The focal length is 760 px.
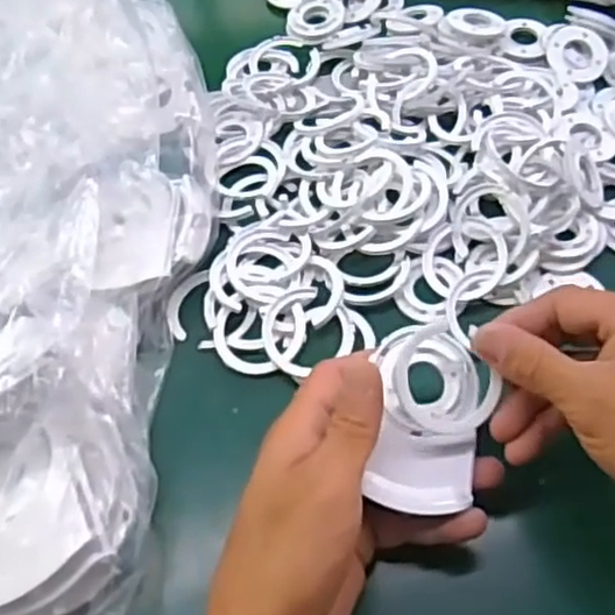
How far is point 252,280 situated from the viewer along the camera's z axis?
0.45 meters

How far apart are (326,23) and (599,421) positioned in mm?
379

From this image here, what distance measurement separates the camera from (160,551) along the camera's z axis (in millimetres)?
411

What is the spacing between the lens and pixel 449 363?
37.7 cm

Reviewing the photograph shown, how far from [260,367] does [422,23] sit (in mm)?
287

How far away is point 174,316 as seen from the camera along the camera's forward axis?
0.45 meters

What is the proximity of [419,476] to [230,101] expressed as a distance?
28.3 centimetres

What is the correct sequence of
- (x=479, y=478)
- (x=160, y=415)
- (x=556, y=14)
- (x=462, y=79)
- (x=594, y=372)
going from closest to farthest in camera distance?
(x=594, y=372) → (x=479, y=478) → (x=160, y=415) → (x=462, y=79) → (x=556, y=14)

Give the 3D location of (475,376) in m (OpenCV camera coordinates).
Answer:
(0.084, 0.033, 0.374)

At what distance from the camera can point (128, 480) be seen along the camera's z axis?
39.0 centimetres

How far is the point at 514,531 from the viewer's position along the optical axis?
0.41 meters

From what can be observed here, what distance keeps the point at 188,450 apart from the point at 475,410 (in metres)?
0.15

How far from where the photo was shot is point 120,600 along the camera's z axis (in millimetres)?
372

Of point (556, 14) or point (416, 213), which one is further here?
point (556, 14)

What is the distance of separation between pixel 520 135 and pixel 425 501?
0.774 feet

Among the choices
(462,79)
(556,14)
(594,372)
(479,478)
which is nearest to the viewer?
(594,372)

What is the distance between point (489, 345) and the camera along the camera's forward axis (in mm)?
344

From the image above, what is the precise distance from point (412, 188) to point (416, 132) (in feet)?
0.21

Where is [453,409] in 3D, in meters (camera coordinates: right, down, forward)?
(0.072, 0.048, 0.370)

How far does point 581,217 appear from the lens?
0.44 m

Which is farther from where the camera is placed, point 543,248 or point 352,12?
point 352,12

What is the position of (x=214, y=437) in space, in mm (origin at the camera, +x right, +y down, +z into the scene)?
(-46, 66, 424)

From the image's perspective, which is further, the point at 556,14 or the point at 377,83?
the point at 556,14
